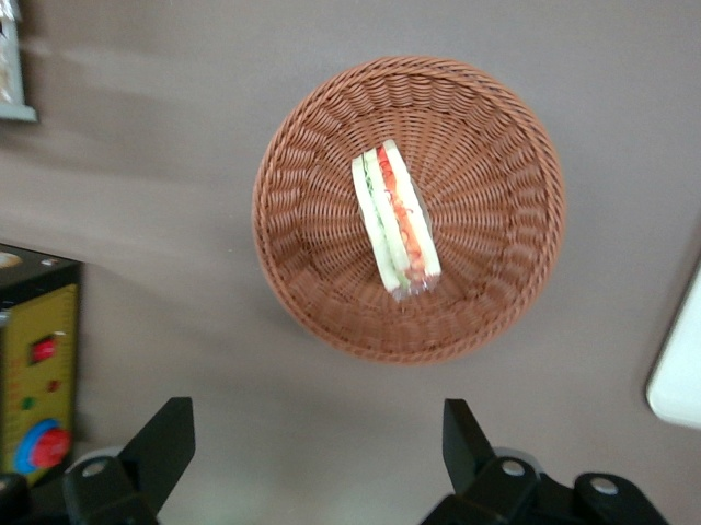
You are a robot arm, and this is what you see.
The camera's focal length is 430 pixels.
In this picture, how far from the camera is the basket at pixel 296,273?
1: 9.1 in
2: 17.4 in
2: 17.4 in
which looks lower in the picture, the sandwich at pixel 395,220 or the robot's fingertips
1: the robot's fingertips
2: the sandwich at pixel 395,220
1: the robot's fingertips
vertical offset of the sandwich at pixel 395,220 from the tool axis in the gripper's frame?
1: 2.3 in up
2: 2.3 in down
1: 2.3 in up
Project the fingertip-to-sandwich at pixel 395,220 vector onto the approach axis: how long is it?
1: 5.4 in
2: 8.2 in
2: 8.2 in
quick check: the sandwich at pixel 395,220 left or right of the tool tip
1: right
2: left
1: right
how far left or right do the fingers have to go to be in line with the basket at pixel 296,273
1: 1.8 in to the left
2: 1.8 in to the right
1: 1.8 in to the left
